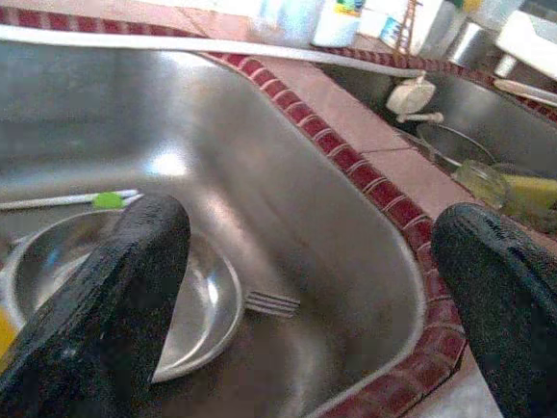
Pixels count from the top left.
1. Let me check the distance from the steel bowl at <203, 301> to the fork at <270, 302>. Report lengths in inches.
roughly 2.2 in
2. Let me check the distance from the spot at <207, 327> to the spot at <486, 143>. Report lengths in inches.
roughly 22.1 in
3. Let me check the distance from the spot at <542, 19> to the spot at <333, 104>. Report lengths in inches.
roughly 20.9 in
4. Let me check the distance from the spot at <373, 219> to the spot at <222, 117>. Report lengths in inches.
roughly 7.2 in
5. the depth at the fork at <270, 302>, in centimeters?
roughly 32.7 cm
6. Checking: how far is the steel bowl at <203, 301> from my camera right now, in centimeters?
roughly 32.0 cm
